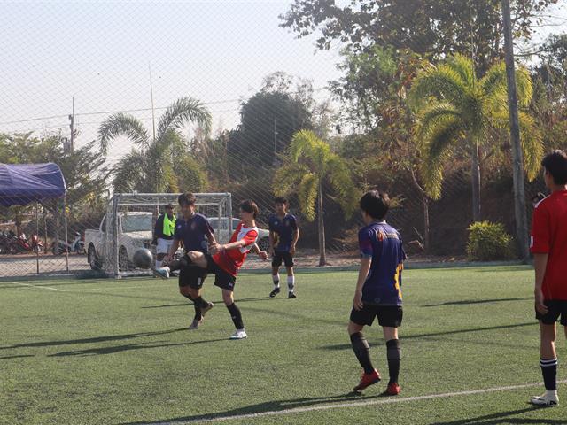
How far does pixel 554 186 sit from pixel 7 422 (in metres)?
4.09

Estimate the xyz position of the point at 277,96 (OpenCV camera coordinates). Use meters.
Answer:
(-0.33, -6.63, 49.75)

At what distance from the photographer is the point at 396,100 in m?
36.0

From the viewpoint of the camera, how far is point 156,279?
2305cm

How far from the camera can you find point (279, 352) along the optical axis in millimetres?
8906

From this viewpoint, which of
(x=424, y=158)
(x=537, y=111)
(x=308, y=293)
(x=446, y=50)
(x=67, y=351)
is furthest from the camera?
(x=446, y=50)

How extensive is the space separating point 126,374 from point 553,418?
386cm

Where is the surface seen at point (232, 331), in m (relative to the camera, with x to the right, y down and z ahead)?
(-0.64, 1.49, 10.90)

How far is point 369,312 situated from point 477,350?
2450mm

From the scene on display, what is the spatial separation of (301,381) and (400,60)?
31490mm

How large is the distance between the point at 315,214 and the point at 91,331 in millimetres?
25928

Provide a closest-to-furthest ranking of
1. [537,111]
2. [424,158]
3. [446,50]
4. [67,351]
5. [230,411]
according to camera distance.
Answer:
[230,411]
[67,351]
[424,158]
[537,111]
[446,50]

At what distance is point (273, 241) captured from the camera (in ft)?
55.8

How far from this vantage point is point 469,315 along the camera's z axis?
11914mm

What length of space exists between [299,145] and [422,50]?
48.8ft

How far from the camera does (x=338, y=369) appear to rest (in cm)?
781

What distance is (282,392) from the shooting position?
22.4ft

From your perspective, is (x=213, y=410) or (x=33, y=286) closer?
(x=213, y=410)

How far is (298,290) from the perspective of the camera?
56.9ft

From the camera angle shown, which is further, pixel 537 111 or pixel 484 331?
pixel 537 111

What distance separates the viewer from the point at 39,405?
6.56 meters

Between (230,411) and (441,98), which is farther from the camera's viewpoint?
(441,98)

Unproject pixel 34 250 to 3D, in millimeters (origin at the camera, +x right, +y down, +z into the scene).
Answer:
(-10818, 1633, 37906)
